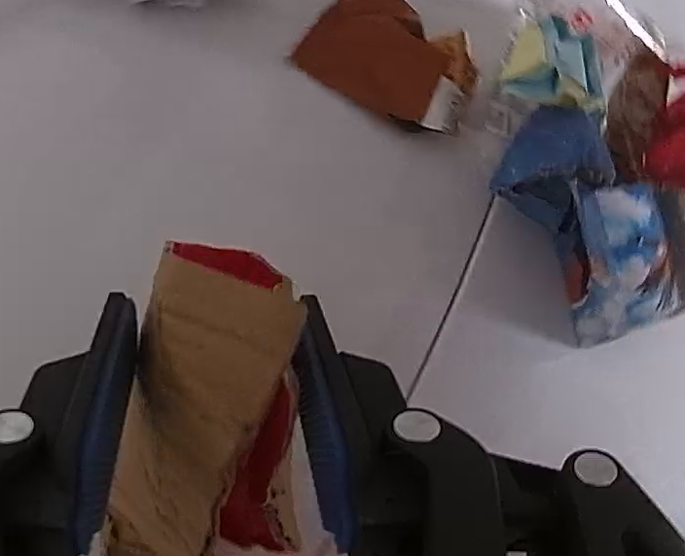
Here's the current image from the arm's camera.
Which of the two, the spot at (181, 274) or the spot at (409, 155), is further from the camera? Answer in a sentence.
For the spot at (181, 274) versus the spot at (409, 155), the deeper object is the spot at (409, 155).
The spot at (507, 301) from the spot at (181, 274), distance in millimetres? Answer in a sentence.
The straight-line distance between the spot at (507, 301) and the spot at (181, 274) is 133 mm.
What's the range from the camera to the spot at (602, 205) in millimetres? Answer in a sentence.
Seen from the camera, the spot at (602, 205) lies at a depth of 188 mm.
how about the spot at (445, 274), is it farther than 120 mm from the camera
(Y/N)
Y
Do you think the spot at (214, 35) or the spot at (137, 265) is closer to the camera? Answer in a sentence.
Of the two, the spot at (214, 35) and the spot at (137, 265), the one nearest the camera is the spot at (137, 265).
